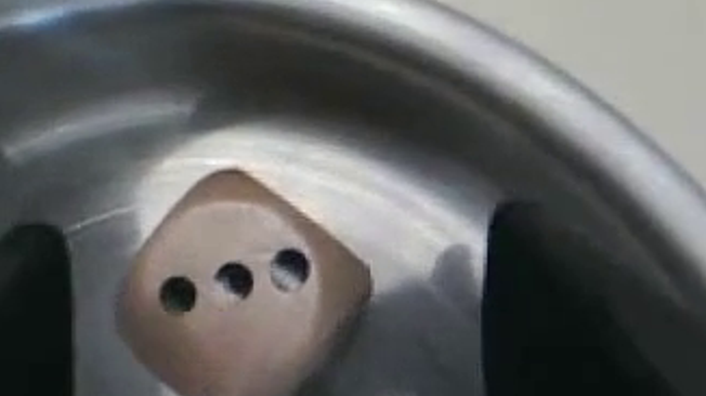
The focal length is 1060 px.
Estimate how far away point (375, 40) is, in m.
0.14
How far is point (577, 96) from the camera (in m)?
0.14
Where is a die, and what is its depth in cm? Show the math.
Pixel: (243, 293)
Edge pixels: (167, 385), (305, 214)
Apparent size = sqrt((305 - 167)**2 + (385 - 214)**2) = 220 px
Physical size ~ 3.1 cm
Distance = focal length * physical size / apparent size = 1060 * 3.1 / 220 = 14.9 cm
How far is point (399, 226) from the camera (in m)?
0.17
